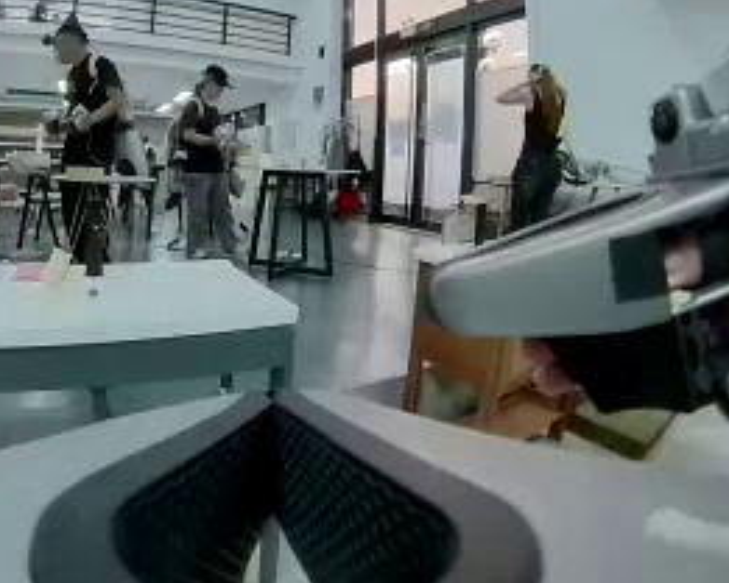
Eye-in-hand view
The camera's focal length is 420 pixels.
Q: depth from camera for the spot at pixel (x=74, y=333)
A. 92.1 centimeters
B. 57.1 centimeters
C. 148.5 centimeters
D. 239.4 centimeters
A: B
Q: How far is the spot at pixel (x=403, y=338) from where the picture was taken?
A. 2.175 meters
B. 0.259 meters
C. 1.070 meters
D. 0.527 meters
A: A
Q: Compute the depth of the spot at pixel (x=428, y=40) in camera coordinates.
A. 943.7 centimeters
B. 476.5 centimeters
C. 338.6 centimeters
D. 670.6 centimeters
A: B
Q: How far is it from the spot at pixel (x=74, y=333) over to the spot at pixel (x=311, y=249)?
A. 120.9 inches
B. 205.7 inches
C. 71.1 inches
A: A
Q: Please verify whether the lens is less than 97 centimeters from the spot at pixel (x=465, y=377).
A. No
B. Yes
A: A
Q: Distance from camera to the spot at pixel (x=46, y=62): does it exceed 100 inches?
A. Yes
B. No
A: A
